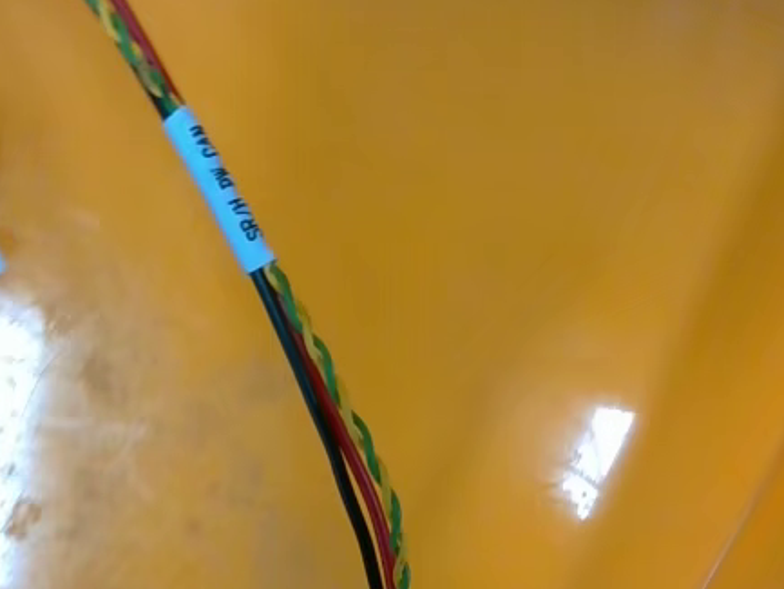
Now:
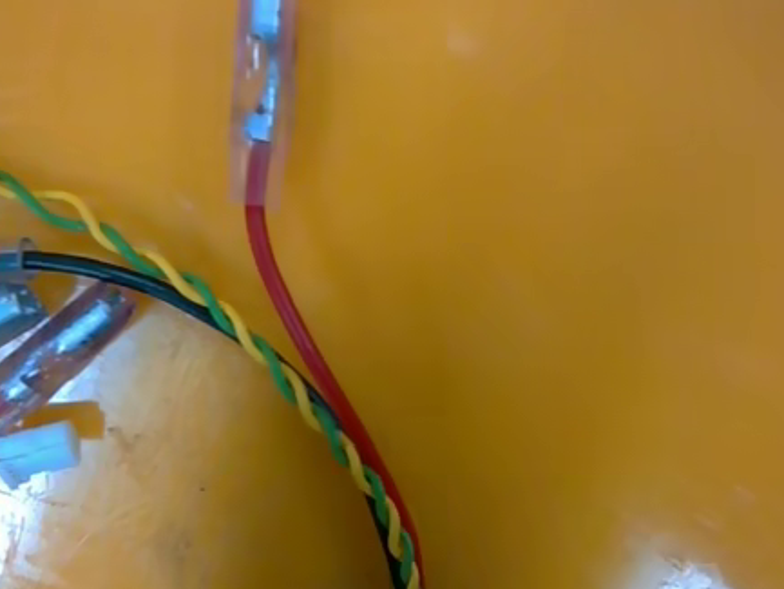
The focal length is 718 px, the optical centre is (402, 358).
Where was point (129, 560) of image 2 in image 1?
[81, 376]
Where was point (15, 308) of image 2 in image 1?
out of view
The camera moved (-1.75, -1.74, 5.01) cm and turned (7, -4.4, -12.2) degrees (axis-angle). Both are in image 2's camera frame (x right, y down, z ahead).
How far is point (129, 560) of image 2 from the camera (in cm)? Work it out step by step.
In image 1: (81, 376)
Lens distortion: small
Corrected for the turn = (81, 376) rotated by (-7, 4.4, 12.2) degrees = (138, 401)
Parallax in y = 401 - 560 = -159 px
Pixels from centre = 401 - 358 = 43 px
Depth = (focal length · move down - pixels from centre · move ahead) / parallax = (718 · (-1.74) - 43 · 5.01) / (-159) = (-1249.32 - 215.43) / (-159) = -1464.75 / (-159) = 9.2 cm
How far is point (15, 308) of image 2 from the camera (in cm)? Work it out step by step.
In image 1: out of view, so can't triangulate
Depth by eye ≈ 7.6 cm
